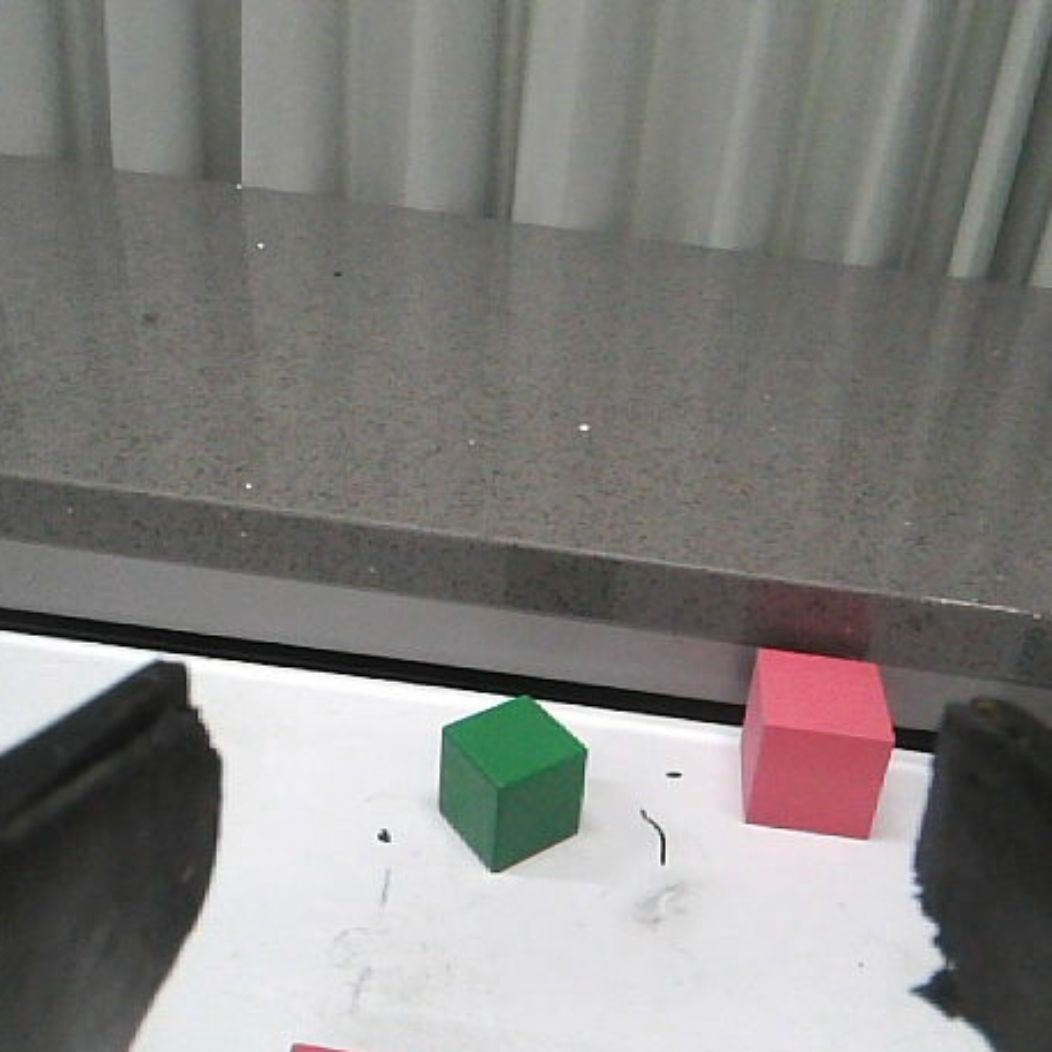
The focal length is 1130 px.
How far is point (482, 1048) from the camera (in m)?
0.424
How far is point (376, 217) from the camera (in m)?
1.092
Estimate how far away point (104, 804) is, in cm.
8.4
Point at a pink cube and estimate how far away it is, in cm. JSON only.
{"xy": [818, 726], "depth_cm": 51.6}
